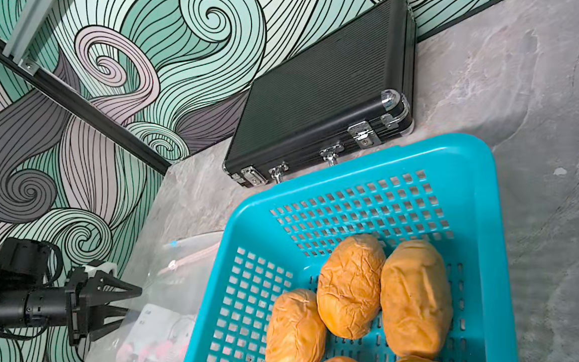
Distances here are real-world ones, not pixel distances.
How far do you reckon the spot at column 159, row 176 is from the spot at column 492, row 325? Approx. 943 mm.
Roughly how much farther back than the spot at column 303, row 304 is the spot at column 202, row 164? Approx. 438 mm.
Is the spot at column 40, row 67 more remote from the camera than the spot at column 159, row 176? No.
I need the actual distance from the spot at column 201, row 67 to the spot at column 40, row 67, not the on-screen one. Approx. 399 mm.
How far does the spot at column 492, row 325 lie from the point of view of this shot? Approx. 173 mm.
